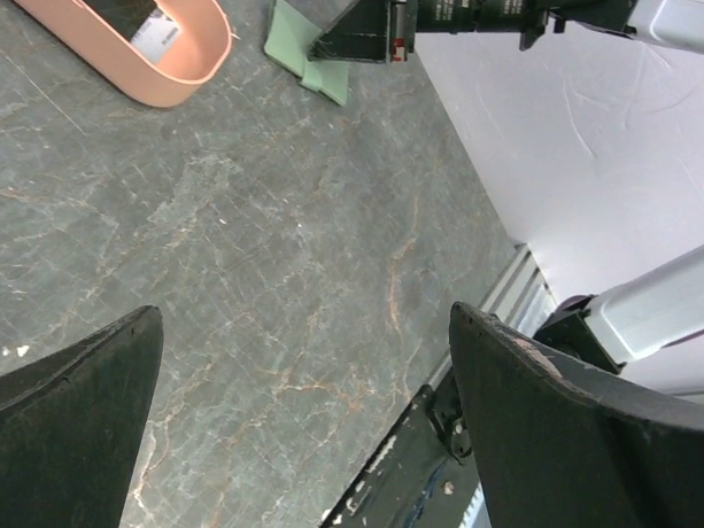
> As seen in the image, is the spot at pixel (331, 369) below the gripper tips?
yes
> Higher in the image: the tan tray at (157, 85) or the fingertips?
the tan tray at (157, 85)
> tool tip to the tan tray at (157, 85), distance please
about 242 mm
